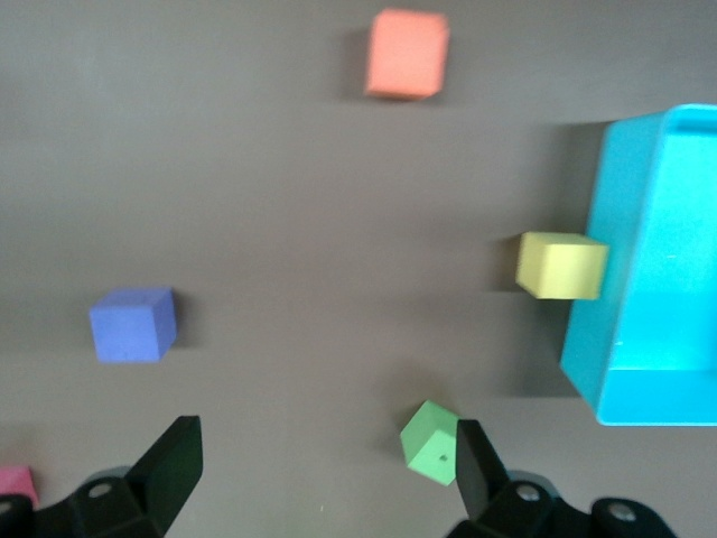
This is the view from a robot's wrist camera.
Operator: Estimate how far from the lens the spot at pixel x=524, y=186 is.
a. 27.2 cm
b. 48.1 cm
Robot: b
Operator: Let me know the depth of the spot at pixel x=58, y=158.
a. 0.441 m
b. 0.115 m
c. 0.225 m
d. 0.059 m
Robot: a
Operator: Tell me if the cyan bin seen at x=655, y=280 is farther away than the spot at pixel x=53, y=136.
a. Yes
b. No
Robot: a
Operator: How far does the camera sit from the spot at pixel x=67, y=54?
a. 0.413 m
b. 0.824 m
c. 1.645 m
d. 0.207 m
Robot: a
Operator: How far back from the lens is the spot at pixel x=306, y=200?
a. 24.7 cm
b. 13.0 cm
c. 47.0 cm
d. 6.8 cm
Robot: c
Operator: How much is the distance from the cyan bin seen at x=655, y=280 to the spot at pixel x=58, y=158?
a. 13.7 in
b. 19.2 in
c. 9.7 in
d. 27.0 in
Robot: d
